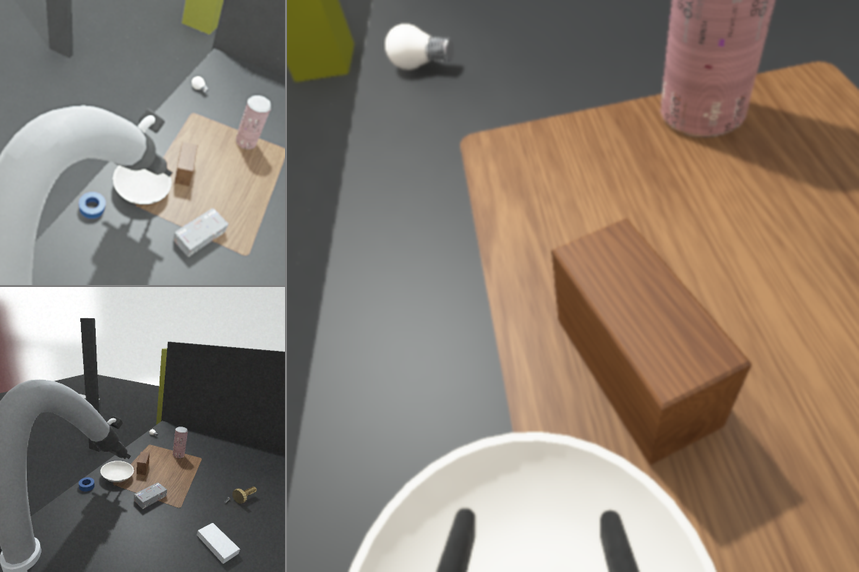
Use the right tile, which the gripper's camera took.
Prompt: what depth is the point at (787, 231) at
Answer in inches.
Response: 12.2 in.

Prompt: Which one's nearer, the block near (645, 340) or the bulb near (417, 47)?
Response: The block.

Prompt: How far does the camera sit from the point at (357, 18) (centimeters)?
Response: 241.7 cm.

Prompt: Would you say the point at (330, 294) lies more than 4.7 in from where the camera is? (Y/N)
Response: Y.

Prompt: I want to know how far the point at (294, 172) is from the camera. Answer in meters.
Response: 1.792 m.

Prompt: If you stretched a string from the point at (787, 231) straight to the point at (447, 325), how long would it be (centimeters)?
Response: 18.7 cm.

